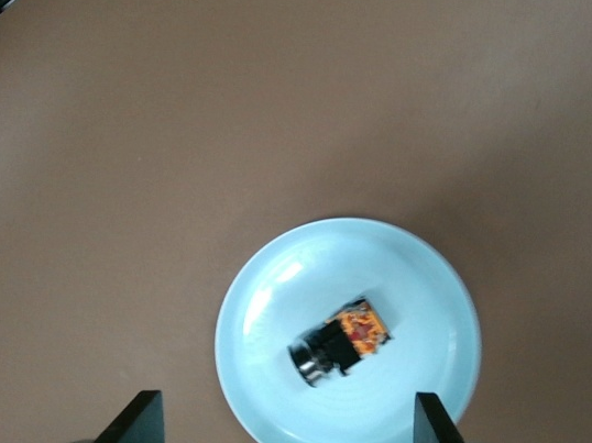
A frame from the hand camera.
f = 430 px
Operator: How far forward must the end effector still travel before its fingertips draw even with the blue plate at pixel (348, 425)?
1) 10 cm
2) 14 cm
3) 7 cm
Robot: 2
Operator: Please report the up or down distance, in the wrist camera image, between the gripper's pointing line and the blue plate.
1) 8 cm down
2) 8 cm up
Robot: 1
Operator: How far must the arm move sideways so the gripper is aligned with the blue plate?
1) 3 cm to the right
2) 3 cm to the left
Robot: 1
